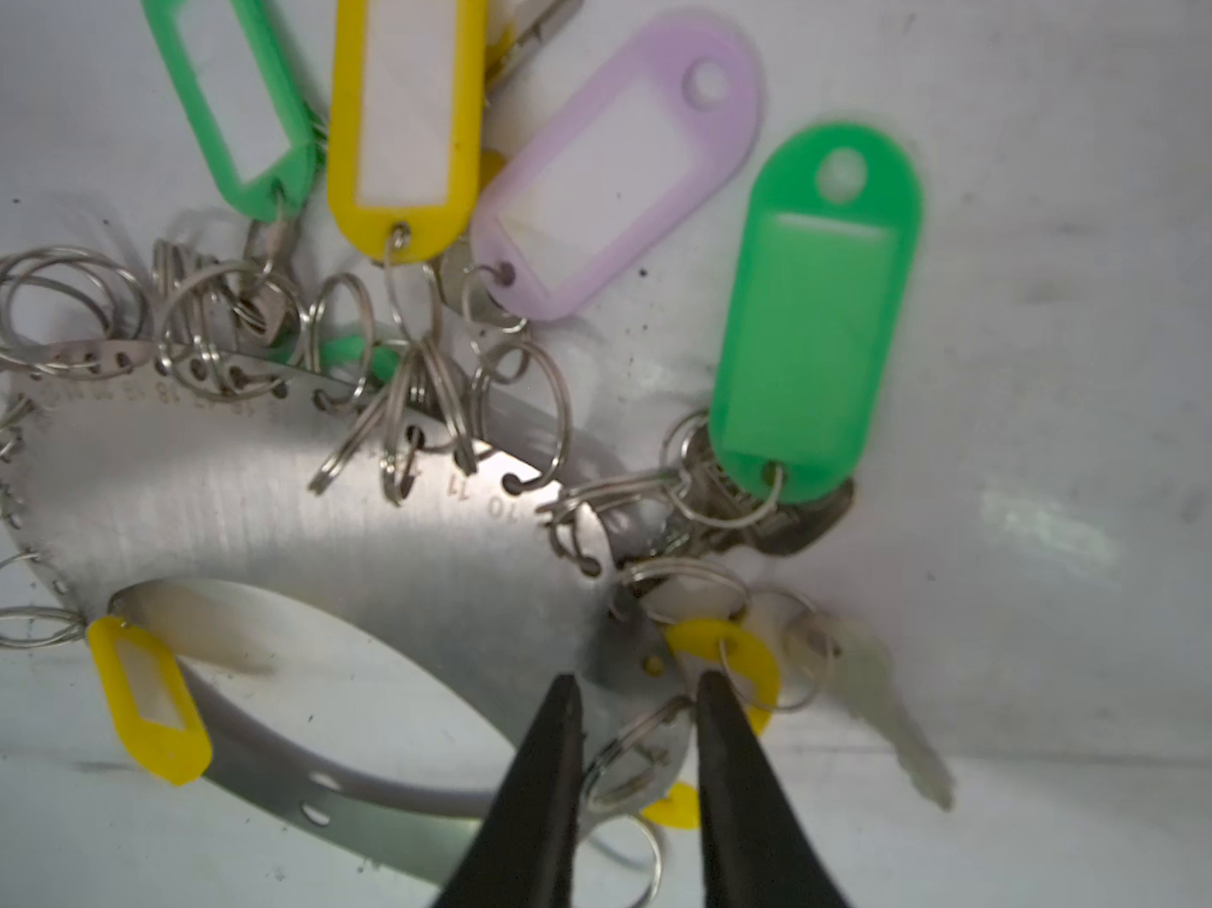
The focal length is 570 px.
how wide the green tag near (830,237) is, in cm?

I'd say 2.2 cm.

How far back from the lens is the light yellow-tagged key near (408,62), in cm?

It's 8.3 cm away.

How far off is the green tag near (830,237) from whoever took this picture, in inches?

3.0 in or so.

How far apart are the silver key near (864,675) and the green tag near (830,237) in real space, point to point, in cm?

6.7 cm or so.

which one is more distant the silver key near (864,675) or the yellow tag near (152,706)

The yellow tag is farther.

